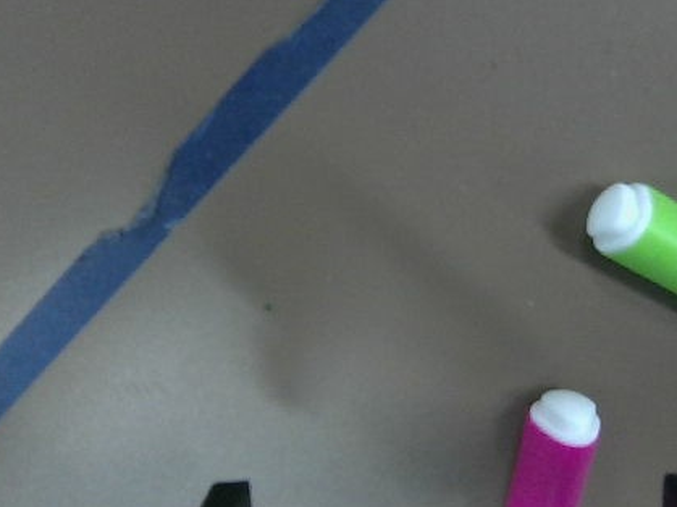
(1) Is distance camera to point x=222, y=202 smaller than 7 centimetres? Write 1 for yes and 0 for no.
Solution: 0
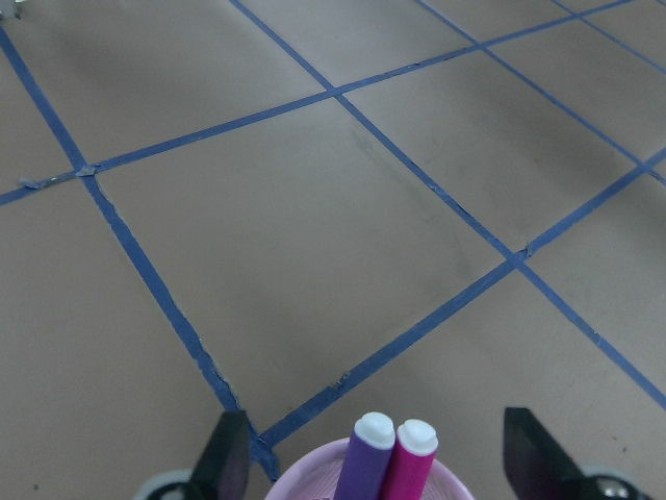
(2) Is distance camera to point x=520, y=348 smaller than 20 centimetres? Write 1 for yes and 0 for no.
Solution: 0
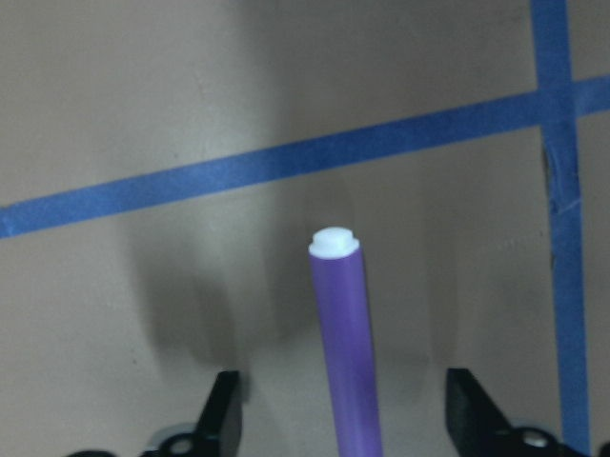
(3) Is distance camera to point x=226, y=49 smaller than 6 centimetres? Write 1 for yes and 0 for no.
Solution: 0
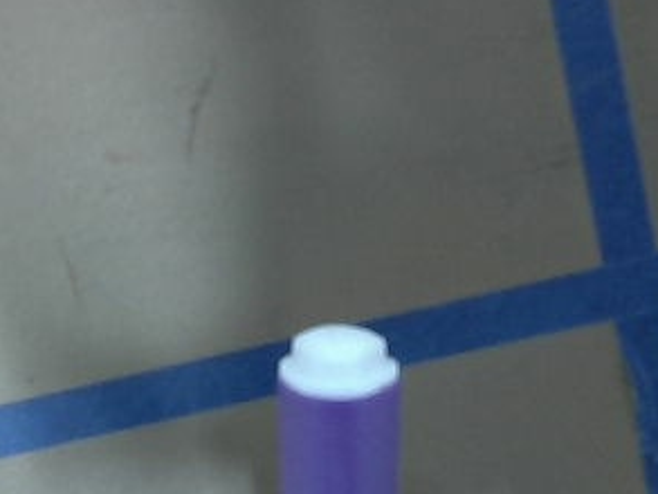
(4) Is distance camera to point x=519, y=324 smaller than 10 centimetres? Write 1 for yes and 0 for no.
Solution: 0
